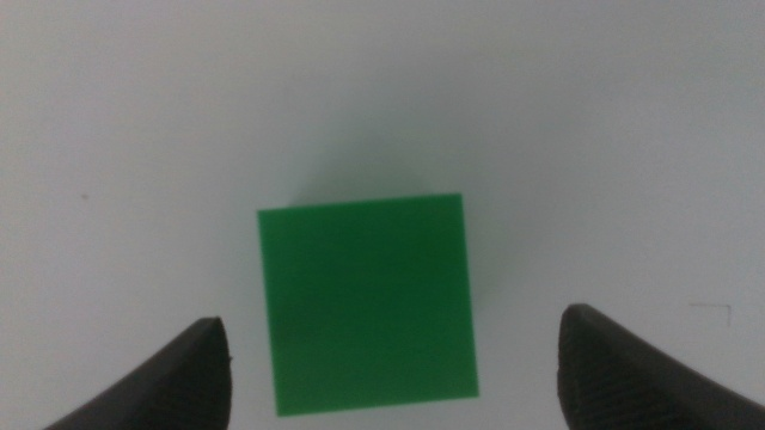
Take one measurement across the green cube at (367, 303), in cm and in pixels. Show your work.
Actual size ~ 5.8 cm
Opposite edges: (268, 313), (468, 294)
Size in the image = sqrt((468 - 268)**2 + (313 - 294)**2) = 201 px
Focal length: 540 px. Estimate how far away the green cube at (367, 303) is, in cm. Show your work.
Depth = focal length * actual size / size in the image = 540 * 5.8 / 201 = 15.6 cm
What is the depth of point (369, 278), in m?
0.154
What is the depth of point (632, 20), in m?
0.187
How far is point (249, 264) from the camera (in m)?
0.178
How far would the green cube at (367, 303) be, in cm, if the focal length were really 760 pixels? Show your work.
Depth = focal length * actual size / size in the image = 760 * 5.8 / 201 = 21.9 cm
